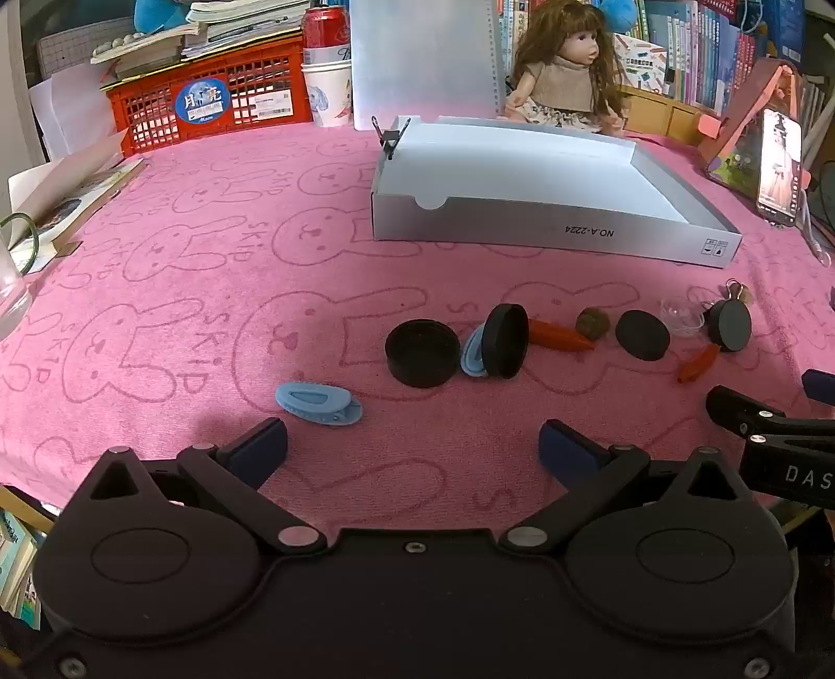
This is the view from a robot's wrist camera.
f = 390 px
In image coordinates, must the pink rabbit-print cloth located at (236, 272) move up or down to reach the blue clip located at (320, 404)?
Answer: down
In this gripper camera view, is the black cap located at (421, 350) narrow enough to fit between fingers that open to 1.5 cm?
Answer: no
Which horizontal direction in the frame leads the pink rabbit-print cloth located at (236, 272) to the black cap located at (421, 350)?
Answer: right
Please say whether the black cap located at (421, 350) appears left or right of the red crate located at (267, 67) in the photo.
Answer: right
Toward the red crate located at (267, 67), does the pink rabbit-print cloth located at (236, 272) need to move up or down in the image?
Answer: up
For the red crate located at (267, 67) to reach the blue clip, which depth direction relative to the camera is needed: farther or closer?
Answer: closer
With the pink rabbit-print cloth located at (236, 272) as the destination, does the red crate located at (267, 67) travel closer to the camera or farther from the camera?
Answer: closer
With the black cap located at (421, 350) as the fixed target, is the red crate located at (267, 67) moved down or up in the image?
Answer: down
